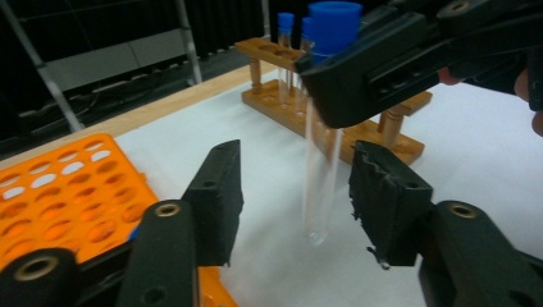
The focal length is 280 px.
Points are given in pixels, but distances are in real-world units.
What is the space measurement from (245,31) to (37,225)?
8.343 feet

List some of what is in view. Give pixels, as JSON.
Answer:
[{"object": "clear test tube", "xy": [320, 192]}]

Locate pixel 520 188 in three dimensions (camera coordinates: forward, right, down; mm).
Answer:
(256, 231, 32)

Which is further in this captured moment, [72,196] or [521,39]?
[72,196]

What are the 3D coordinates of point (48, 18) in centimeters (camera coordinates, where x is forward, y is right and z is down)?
(144.8, -117.3, -71.2)

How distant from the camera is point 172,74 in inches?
82.88

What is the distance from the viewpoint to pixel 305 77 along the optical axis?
0.09 meters

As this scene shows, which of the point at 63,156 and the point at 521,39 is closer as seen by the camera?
the point at 521,39

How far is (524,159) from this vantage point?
0.28m

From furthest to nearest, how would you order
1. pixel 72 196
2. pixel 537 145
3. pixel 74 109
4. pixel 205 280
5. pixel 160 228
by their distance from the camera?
1. pixel 74 109
2. pixel 537 145
3. pixel 72 196
4. pixel 205 280
5. pixel 160 228

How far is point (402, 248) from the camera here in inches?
3.08

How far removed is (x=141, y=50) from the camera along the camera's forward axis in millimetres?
1580

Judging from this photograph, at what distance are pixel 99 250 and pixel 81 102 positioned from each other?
2009 mm

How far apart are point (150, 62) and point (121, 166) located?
63.91 inches

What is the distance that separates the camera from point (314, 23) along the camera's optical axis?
0.292 feet

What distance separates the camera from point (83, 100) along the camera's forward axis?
181.7 centimetres

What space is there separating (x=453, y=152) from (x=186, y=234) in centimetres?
32.2

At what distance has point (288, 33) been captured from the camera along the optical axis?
12.21 inches
